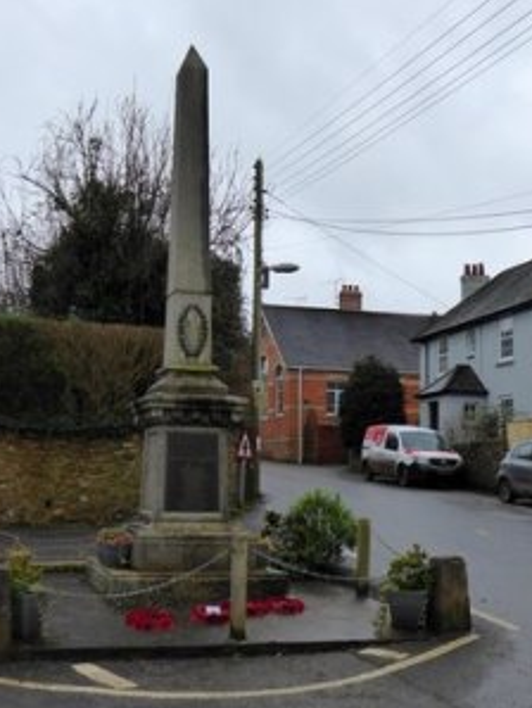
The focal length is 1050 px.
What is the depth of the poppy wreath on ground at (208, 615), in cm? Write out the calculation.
Endpoints: (192, 614), (228, 612)
Physical size: about 34.4 cm
Size in pixels = sqrt((228 - 192)^2 + (614 - 612)^2) = 36 px
Distance from the camera = focal length * physical size / size in pixels = 1050 * 34.4 / 36 = 1003.3 cm
